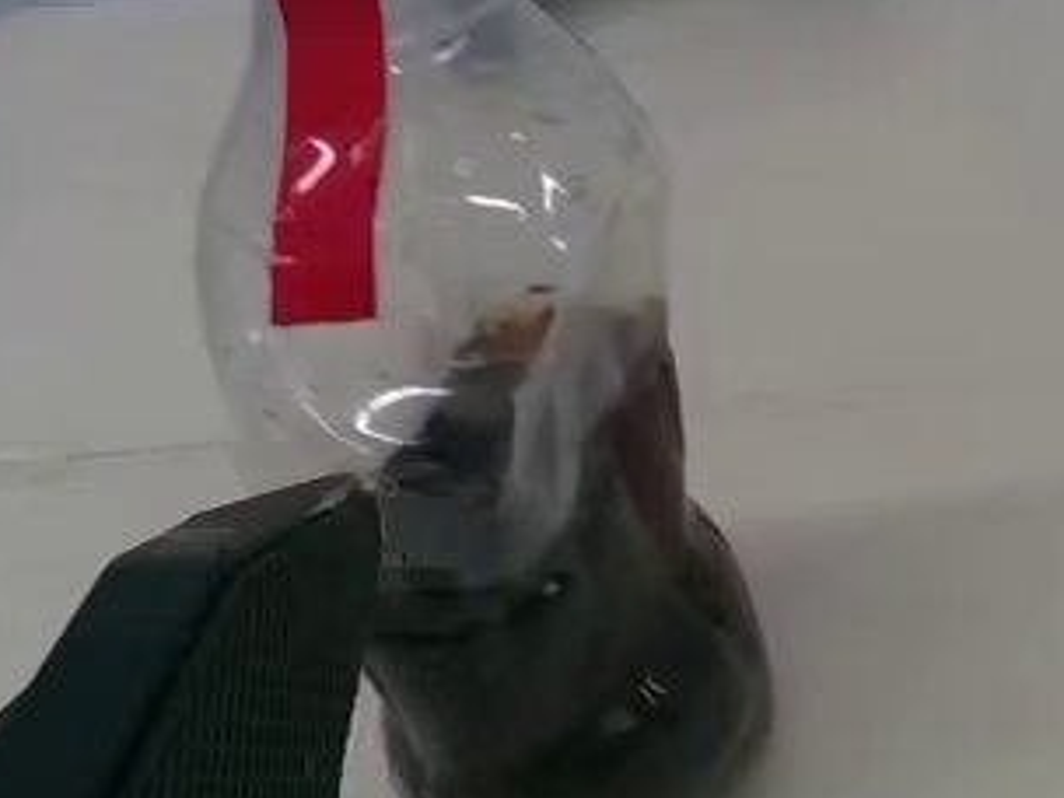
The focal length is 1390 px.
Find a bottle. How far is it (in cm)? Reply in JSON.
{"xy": [432, 246], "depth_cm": 15.1}
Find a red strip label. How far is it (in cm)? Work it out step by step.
Position in the image: (330, 8)
Edges: (286, 148), (384, 149)
Apparent size = sqrt((384 - 286)^2 + (149 - 148)^2) = 98 px
Actual size ≈ 1.1 cm
Depth = focal length * actual size / apparent size = 1390 * 1.1 / 98 = 15.6 cm
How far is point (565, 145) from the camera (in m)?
0.161
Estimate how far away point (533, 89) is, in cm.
15.8
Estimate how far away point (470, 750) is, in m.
0.178
